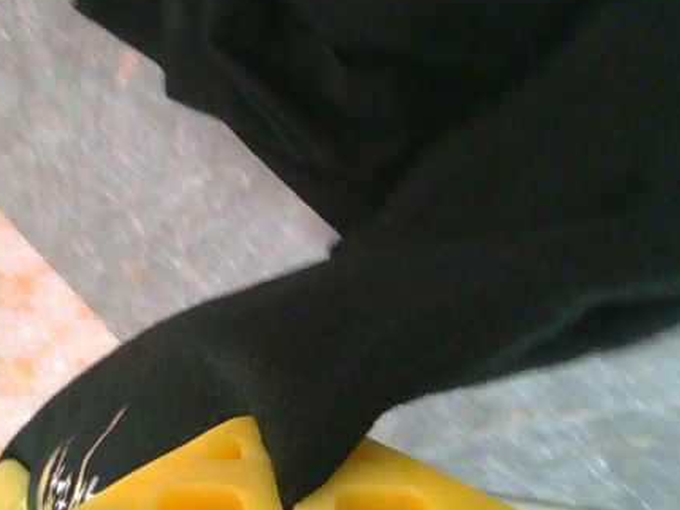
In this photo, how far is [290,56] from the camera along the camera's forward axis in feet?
0.891

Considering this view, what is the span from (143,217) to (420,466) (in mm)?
437

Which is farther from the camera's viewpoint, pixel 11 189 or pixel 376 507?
pixel 11 189

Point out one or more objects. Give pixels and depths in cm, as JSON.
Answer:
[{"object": "plain dark cloth", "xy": [458, 48], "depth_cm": 23.8}]

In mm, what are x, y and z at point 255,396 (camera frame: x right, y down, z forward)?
(-13, 21, 93)

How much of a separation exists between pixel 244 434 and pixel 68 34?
14.18 inches

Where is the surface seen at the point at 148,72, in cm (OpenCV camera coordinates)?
(-11.3, -10.8, 34.9)

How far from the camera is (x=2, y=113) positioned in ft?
1.586

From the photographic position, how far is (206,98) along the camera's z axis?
313 mm

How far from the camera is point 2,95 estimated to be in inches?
18.19

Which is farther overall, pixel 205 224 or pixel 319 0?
pixel 205 224

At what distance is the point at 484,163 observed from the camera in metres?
0.234

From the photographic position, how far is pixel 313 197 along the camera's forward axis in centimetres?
33.6

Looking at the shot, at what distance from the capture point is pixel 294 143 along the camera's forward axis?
11.79 inches

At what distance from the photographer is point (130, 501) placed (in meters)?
0.067

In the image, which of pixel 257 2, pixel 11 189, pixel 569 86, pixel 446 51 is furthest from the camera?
pixel 11 189

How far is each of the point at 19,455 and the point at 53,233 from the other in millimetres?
411

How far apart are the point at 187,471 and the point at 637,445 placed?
34.2 centimetres
